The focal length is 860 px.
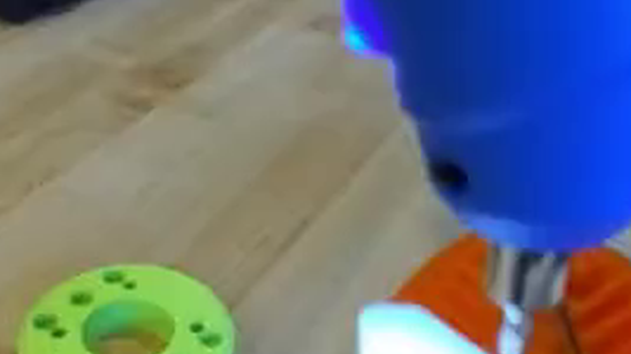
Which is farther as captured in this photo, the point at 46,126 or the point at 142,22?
the point at 142,22

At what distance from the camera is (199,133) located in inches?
20.83

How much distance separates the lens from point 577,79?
88 mm

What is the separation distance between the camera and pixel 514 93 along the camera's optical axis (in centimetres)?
9.1

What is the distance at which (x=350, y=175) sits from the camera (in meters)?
0.508

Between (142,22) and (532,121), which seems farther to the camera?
(142,22)

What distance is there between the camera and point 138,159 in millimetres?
498

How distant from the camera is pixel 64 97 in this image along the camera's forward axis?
0.546m

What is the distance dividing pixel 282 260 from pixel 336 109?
163 millimetres

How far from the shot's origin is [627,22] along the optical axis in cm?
8.4

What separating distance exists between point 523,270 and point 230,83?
18.43 inches

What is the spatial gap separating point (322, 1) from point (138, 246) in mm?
350

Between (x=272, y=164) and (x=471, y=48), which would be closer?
(x=471, y=48)

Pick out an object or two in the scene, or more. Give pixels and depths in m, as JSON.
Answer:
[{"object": "lime-green disc", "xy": [131, 352], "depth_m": 0.369}]

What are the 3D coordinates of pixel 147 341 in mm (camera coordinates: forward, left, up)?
(375, 73, -72)

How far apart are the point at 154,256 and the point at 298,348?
0.092 meters

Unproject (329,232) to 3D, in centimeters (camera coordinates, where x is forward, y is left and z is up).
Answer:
(46.3, -0.8, -3.0)

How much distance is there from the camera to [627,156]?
3.74 inches
